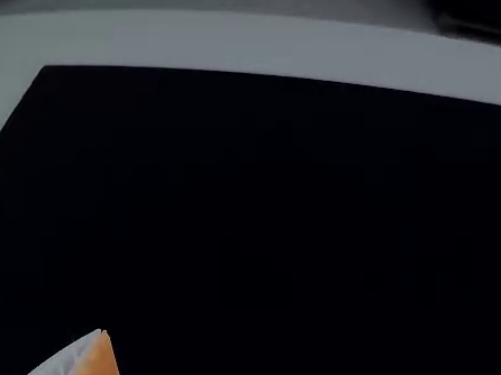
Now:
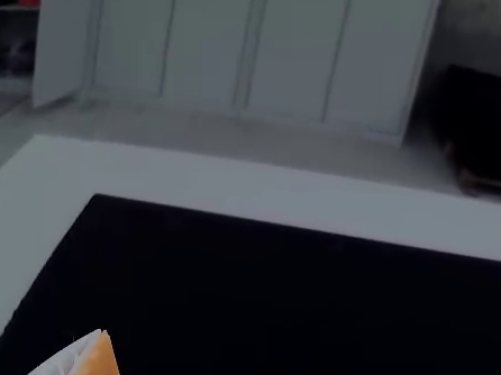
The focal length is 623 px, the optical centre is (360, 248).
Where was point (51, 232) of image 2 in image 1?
[0, 114]
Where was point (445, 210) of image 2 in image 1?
[427, 50]
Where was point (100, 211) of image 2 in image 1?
[51, 81]
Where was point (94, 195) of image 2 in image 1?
[44, 68]
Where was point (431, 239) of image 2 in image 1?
[414, 80]
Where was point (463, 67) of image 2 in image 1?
out of view
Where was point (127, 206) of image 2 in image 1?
[80, 72]
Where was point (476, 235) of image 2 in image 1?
[462, 75]
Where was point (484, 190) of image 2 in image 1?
[465, 33]
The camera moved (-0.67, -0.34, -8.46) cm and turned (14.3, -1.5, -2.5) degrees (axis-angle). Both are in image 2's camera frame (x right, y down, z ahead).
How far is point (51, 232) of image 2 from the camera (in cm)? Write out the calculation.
Same point in image 1: (0, 114)
Lens distortion: too large to triangulate
Depth ~ 75.8 cm
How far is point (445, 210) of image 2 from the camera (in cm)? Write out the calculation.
Same point in image 1: (427, 50)
Lens distortion: too large to triangulate
Depth ~ 110.9 cm
